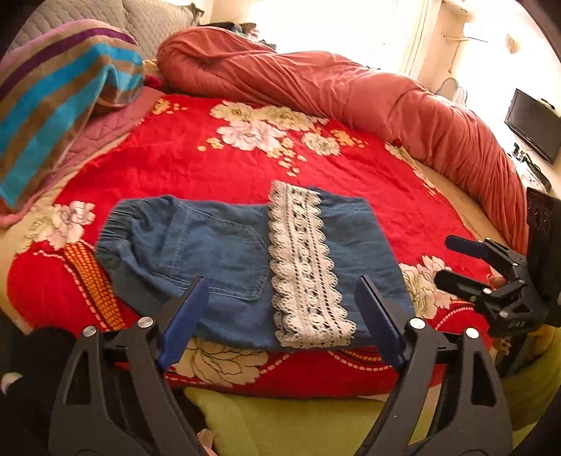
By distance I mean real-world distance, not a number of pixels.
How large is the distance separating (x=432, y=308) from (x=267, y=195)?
0.976 feet

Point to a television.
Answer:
[533,123]

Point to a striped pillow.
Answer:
(53, 95)

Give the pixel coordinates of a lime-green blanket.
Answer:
(298, 421)

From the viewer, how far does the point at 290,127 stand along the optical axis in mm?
544

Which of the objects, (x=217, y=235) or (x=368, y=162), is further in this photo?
(x=368, y=162)

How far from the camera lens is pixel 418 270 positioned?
0.891ft

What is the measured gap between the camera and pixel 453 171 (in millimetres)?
629

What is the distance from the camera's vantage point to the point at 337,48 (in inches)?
84.25

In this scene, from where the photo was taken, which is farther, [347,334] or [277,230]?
[277,230]

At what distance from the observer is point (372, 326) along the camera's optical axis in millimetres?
86

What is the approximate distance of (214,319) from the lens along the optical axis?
0.159 m

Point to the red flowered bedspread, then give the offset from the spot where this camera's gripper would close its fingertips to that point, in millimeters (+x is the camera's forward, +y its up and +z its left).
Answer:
(217, 168), offset (219, 130, 105)

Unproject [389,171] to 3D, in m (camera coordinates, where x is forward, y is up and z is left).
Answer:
(0.509, 0.140, -0.290)

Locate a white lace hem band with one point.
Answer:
[305,267]

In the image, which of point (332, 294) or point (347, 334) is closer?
point (347, 334)

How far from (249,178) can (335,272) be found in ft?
0.679

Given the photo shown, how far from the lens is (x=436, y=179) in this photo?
61.5 cm

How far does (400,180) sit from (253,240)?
436mm

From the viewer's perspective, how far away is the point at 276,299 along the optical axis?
19.3cm

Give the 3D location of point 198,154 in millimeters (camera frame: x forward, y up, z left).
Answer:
(369, 131, 152)

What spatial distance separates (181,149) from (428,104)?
829 mm

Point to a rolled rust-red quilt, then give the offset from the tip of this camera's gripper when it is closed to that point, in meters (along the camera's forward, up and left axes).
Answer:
(351, 91), offset (0.472, 0.483, -0.241)
